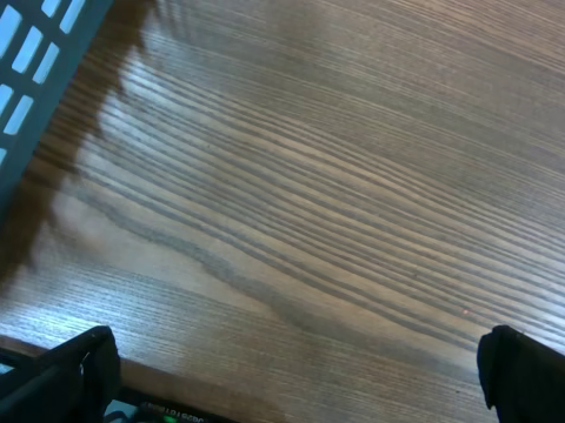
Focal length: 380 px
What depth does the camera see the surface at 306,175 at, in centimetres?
Around 29.7 cm.

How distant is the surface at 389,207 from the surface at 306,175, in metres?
Around 0.070 m.

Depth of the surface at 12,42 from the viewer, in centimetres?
Around 20.8 cm.

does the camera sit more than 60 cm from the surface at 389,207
No.

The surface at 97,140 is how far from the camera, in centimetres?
Around 29.5 cm.

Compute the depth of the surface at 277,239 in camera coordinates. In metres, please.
Around 0.296 m.

